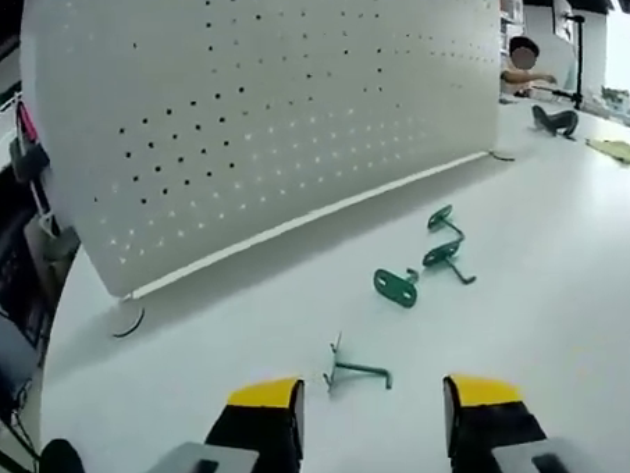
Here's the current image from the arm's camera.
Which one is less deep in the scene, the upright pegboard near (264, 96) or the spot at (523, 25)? The upright pegboard near (264, 96)
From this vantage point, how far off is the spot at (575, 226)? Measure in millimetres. Around 270 mm
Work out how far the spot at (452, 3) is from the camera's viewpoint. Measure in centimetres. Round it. Around 32 cm
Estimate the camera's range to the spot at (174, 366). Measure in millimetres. Around 217 mm
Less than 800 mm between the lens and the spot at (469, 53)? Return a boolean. True
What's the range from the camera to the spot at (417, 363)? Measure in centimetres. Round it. Around 18 cm
